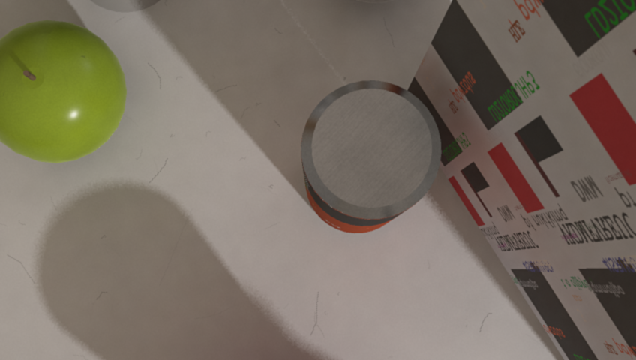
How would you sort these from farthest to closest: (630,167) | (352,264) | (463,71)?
(352,264) > (463,71) > (630,167)

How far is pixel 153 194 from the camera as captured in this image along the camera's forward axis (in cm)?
46.1

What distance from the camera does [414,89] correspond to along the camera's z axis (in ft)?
1.35

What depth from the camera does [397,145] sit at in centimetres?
32.8

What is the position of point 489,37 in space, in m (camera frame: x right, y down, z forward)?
(0.053, -0.044, 0.272)

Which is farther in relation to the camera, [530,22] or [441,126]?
[441,126]

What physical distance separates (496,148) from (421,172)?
1.32 inches

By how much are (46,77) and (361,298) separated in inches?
7.46

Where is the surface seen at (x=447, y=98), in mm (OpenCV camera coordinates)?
(54, -34, 364)

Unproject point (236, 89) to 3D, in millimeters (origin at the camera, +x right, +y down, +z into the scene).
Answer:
(-43, -48, 467)

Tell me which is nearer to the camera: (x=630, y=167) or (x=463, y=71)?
(x=630, y=167)

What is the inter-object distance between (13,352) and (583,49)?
34.7 centimetres

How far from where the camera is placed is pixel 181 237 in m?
0.46

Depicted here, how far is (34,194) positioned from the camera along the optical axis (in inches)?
18.15

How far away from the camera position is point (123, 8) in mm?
464

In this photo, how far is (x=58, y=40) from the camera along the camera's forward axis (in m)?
0.41

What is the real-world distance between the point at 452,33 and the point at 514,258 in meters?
0.15

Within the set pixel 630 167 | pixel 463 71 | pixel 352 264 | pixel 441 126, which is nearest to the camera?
pixel 630 167

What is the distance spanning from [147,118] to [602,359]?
0.835 ft

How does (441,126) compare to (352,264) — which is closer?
(441,126)

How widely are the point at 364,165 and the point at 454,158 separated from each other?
0.10 m

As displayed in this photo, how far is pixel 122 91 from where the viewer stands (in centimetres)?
42.9

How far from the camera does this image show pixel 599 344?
36.6 centimetres
